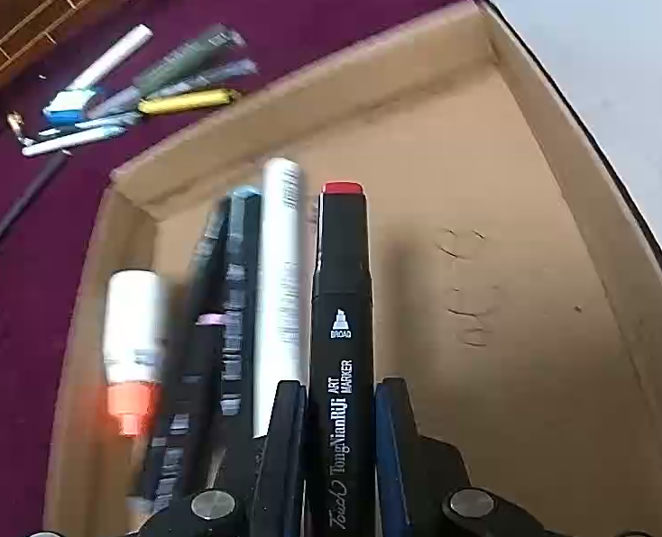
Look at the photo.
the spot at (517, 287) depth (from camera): 6.9 in
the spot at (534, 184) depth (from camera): 7.6 in
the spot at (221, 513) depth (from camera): 3.1 in
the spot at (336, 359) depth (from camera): 4.8 in
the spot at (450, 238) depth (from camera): 7.8 in
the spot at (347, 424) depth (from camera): 4.5 in
